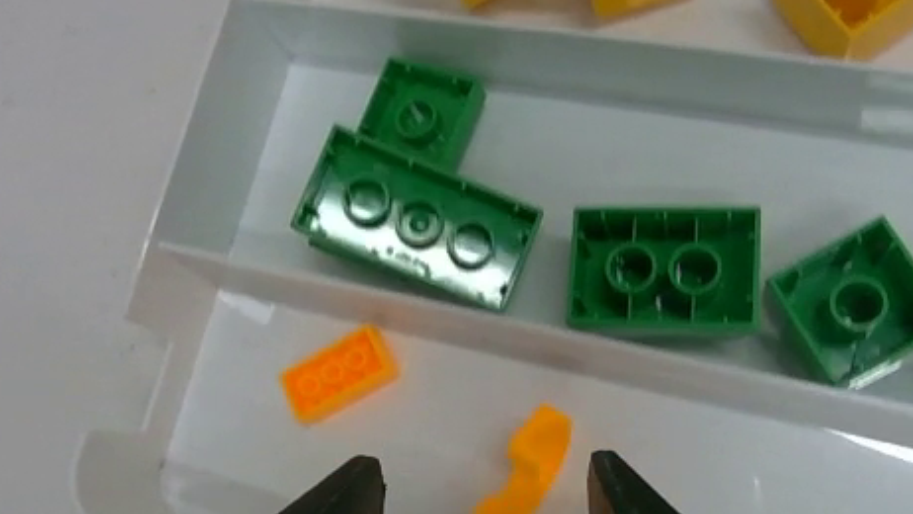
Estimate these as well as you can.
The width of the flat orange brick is 18 mm.
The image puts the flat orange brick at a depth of 225 mm.
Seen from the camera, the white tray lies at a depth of 228 mm.
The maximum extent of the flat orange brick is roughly 35 mm.
